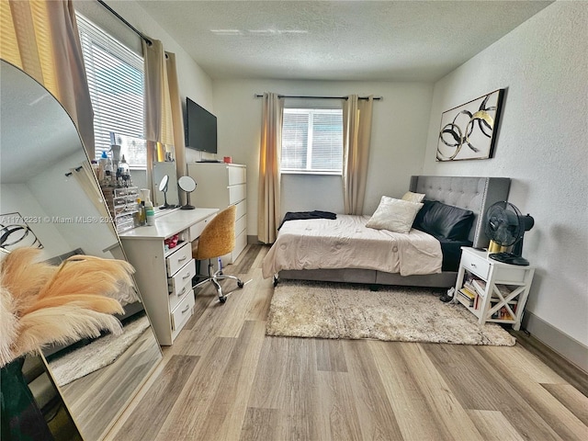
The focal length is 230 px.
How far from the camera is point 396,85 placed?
349 cm

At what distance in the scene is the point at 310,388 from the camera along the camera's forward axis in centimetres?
132

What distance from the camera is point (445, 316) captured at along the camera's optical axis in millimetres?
2002

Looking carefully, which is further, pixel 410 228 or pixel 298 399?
pixel 410 228

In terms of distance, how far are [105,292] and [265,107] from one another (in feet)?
10.5

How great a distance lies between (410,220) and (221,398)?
8.05ft

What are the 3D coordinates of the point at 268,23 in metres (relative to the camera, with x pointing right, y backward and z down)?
(-0.23, -2.15, -1.81)

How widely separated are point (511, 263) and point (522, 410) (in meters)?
0.99

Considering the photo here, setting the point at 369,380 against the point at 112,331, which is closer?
the point at 112,331

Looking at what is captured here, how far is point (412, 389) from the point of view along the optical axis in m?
1.33

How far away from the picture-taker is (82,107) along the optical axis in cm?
136

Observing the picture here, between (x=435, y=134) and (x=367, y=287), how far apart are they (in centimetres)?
250

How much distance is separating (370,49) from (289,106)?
1.40m

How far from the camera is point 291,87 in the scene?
354 cm

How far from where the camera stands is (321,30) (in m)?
2.24

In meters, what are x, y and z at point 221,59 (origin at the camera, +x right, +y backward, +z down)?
(-0.89, -2.90, -1.99)

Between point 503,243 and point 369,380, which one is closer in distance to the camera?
point 369,380

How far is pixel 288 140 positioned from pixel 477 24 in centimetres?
242

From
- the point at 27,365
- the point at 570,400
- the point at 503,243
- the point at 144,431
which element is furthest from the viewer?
the point at 503,243

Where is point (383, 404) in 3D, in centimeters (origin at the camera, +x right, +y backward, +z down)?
(47, -123, 97)

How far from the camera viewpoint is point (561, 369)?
58.9 inches

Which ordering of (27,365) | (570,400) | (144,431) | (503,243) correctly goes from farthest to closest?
(503,243) → (570,400) → (144,431) → (27,365)

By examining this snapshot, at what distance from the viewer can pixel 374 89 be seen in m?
3.50
